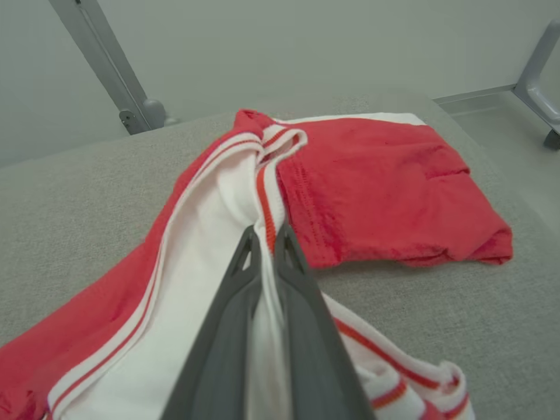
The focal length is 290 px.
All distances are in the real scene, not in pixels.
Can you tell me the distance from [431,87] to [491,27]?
0.162 m

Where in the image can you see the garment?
[129,326]

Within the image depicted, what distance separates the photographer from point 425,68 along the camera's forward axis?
689 millimetres

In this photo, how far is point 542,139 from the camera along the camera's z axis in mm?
760

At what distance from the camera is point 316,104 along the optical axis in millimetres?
349

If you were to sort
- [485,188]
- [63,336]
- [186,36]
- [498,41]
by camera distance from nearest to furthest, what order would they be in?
1. [63,336]
2. [485,188]
3. [186,36]
4. [498,41]

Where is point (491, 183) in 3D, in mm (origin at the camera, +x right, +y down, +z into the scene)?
(184, -23, 262)

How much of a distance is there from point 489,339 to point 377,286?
0.074 m

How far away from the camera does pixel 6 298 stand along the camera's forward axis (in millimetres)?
216

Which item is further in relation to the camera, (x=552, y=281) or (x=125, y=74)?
(x=125, y=74)

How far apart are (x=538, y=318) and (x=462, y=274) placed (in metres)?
0.051

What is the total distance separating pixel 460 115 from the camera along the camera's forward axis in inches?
33.18

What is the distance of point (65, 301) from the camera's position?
21.1 cm

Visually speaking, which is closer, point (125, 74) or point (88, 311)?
point (88, 311)

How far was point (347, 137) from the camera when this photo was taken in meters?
0.236

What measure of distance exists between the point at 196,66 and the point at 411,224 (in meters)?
0.528

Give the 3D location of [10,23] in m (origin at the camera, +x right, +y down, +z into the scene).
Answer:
(-0.442, -0.309, 0.413)

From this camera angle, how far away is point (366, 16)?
557 millimetres
